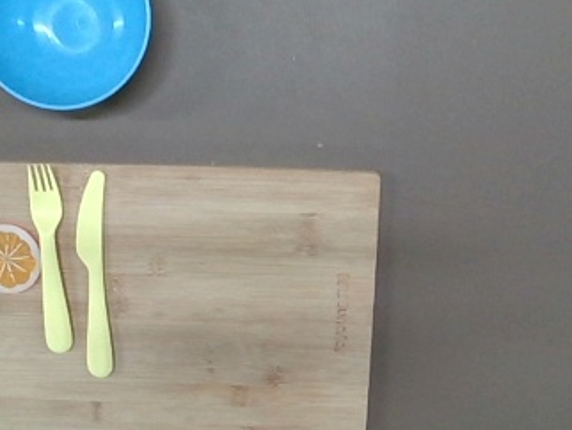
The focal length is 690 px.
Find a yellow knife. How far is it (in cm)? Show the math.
Location: (89, 217)
Endpoints: (88, 177), (98, 375)
Size in pixels = √((98 - 88)² + (375 - 177)²) = 198 px
True size ≈ 16.9 cm
Depth = focal length · true size / size in pixels = 690 · 16.9 / 198 = 58.9 cm
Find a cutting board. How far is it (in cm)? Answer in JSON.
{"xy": [240, 270], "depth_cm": 57.3}
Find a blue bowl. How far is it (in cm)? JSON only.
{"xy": [59, 7], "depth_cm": 53.6}
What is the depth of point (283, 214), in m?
0.56
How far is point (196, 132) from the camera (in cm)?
56.3
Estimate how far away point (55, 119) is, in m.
0.56
